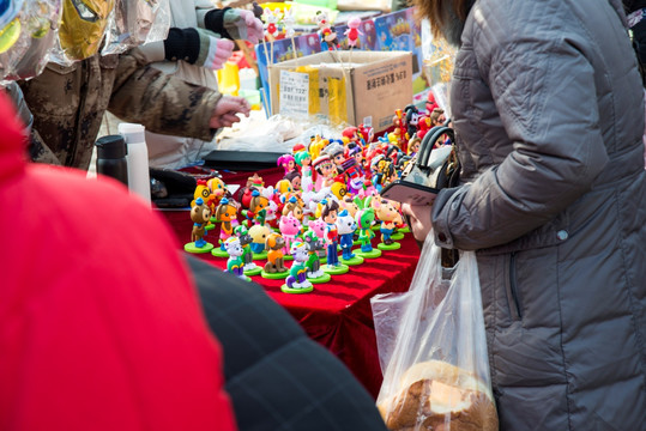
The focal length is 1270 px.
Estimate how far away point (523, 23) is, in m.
1.829
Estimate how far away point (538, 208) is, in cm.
187.9
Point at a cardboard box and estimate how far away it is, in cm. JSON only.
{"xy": [344, 86], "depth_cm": 332.5}
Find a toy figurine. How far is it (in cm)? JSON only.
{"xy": [332, 238], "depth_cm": 240.4}
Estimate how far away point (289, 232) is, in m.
2.460
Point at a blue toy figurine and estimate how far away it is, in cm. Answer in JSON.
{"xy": [297, 271], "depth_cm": 226.9}
